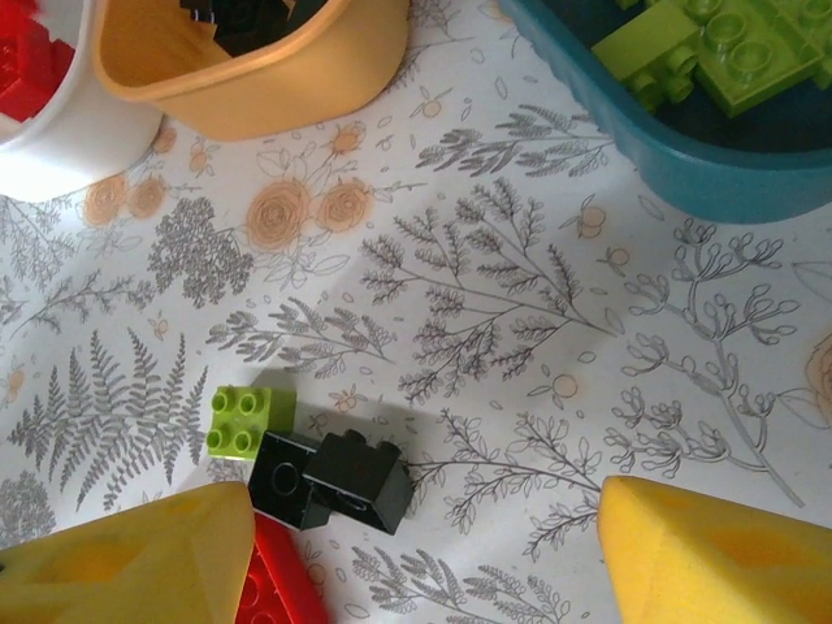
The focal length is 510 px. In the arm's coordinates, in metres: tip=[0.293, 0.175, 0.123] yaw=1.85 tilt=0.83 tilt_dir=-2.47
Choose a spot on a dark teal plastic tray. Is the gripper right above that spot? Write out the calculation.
Dark teal plastic tray: at (752, 168)
Where the gripper would land: (537, 488)
Error right in the picture ≈ 0.073 m
Error up in the picture ≈ 0.076 m
Picture right, in the arm's axes = (cos(yaw), sin(yaw)) = (cos(1.85), sin(1.85)) = (-0.276, 0.961)
Picture up, in the arm's axes = (-sin(yaw), cos(yaw)) = (-0.961, -0.276)
Move = error right × picture right + error up × picture up = 0.073 × (-0.276, 0.961) + 0.076 × (-0.961, -0.276) = (-0.093, 0.049) m
Target = tip + move = (0.293, 0.175) + (-0.093, 0.049) = (0.200, 0.224) m
Length of the move = √((-0.093)² + 0.049²) = 0.105 m
Lined up (within 0.02 m)? 0.105 ≥ 0.02, so no
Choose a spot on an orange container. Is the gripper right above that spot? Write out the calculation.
Orange container: at (160, 59)
Where the gripper would land: (537, 488)
Error right in the picture ≈ -0.185 m
Error up in the picture ≈ 0.235 m
Picture right, in the arm's axes = (cos(yaw), sin(yaw)) = (cos(1.85), sin(1.85)) = (-0.276, 0.961)
Picture up, in the arm's axes = (-sin(yaw), cos(yaw)) = (-0.961, -0.276)
Move = error right × picture right + error up × picture up = -0.185 × (-0.276, 0.961) + 0.235 × (-0.961, -0.276) = (-0.175, -0.243) m
Target = tip + move = (0.293, 0.175) + (-0.175, -0.243) = (0.118, -0.068) m
Length of the move = √((-0.175)² + (-0.243)²) = 0.299 m
Lined up (within 0.02 m)? 0.299 ≥ 0.02, so no
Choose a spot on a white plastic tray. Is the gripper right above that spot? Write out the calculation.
White plastic tray: at (87, 135)
Where the gripper would land: (537, 488)
Error right in the picture ≈ -0.229 m
Error up in the picture ≈ 0.194 m
Picture right, in the arm's axes = (cos(yaw), sin(yaw)) = (cos(1.85), sin(1.85)) = (-0.276, 0.961)
Picture up, in the arm's axes = (-sin(yaw), cos(yaw)) = (-0.961, -0.276)
Move = error right × picture right + error up × picture up = -0.229 × (-0.276, 0.961) + 0.194 × (-0.961, -0.276) = (-0.123, -0.274) m
Target = tip + move = (0.293, 0.175) + (-0.123, -0.274) = (0.170, -0.099) m
Length of the move = √((-0.123)² + (-0.274)²) = 0.300 m
Lined up (within 0.02 m)? 0.300 ≥ 0.02, so no
